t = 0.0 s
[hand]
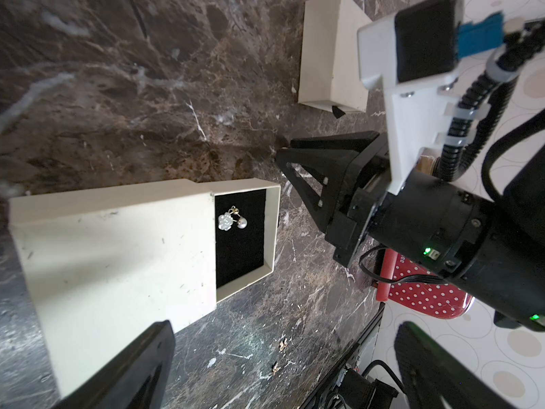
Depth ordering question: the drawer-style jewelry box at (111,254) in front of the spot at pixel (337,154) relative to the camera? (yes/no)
Yes
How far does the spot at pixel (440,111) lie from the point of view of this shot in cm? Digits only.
12.3
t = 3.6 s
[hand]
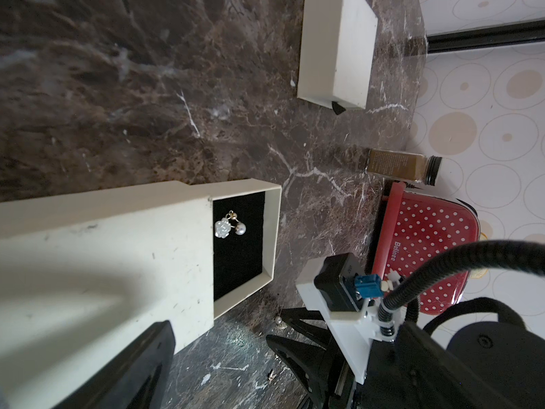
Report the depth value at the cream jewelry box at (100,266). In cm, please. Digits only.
8.6
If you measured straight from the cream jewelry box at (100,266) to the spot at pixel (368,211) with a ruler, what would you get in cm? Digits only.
46.8
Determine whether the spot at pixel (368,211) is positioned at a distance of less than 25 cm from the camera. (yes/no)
No
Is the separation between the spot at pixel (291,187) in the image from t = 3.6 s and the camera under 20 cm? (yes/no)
No
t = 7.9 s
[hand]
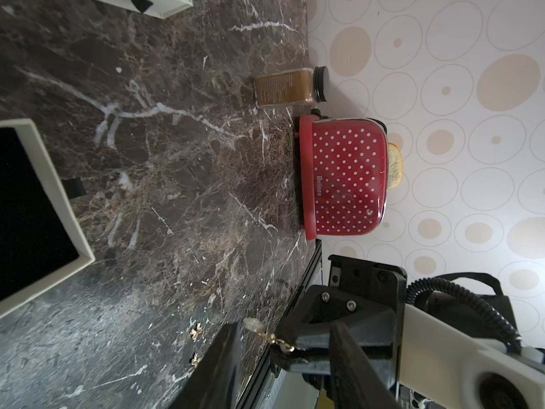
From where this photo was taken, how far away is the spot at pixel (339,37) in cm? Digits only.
58.9
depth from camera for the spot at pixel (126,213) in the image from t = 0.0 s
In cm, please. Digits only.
10.4
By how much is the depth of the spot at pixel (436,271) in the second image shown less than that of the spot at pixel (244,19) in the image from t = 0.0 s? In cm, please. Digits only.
5.1
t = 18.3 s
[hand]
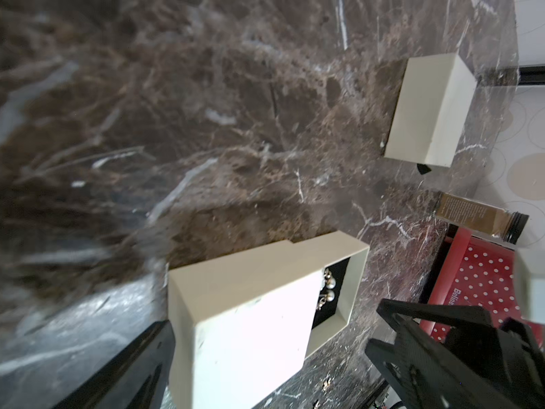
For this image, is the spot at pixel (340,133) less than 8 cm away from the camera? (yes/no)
No
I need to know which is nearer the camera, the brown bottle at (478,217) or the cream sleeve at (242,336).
cream sleeve
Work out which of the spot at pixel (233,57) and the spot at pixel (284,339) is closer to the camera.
spot at pixel (233,57)
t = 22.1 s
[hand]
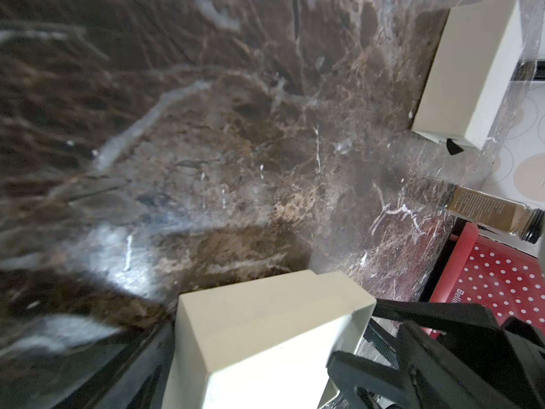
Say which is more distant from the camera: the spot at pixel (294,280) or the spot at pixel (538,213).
spot at pixel (538,213)
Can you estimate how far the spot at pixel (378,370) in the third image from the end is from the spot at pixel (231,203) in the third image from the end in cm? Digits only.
23.1
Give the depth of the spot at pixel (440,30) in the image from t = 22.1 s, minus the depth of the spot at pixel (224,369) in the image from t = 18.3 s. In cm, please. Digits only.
5.1
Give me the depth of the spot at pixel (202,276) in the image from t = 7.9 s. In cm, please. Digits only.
26.5
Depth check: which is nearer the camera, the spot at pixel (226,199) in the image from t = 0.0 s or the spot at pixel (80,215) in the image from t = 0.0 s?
spot at pixel (80,215) in the image from t = 0.0 s
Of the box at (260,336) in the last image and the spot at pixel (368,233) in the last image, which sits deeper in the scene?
spot at pixel (368,233) in the last image
